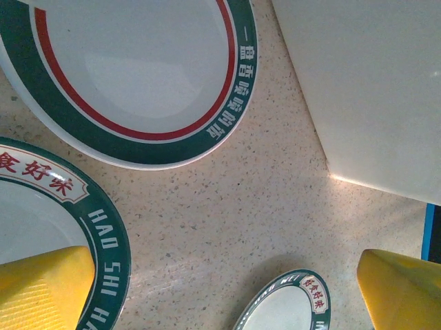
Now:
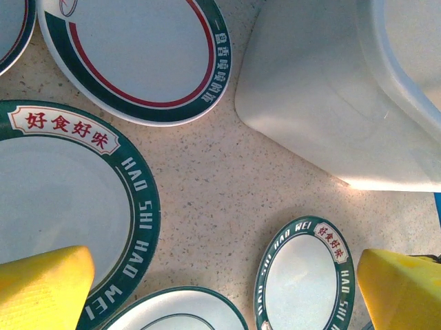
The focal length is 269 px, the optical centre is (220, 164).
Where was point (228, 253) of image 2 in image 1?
[203, 307]
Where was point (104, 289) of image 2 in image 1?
out of view
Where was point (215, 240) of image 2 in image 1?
[190, 294]
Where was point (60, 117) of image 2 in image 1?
[6, 154]
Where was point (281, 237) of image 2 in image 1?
[265, 292]
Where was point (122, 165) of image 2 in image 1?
[89, 217]
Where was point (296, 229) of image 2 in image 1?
[282, 282]
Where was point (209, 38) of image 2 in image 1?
[231, 49]
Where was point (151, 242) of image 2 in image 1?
[113, 312]
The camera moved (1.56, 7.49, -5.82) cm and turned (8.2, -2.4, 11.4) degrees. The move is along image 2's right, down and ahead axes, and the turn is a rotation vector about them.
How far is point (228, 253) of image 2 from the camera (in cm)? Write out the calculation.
Match in image 1: (203, 307)
Lens distortion: small
Corrected for the turn = (203, 307) rotated by (-8.2, 2.4, -11.4) degrees = (249, 360)
Shift in y = 360 − 253 = 107 px
Pixels from centre = 360 − 164 = 196 px
Depth = (focal length × move down − pixels from centre × move ahead) / shift = (269 × 7.49 − 196 × (-5.82)) / 107 = (2014.81 − (-1140.72)) / 107 = 3155.53 / 107 = 29.5 cm
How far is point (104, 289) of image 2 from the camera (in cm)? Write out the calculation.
Match in image 1: out of view, so can't triangulate
Depth by eye ≈ 21.3 cm
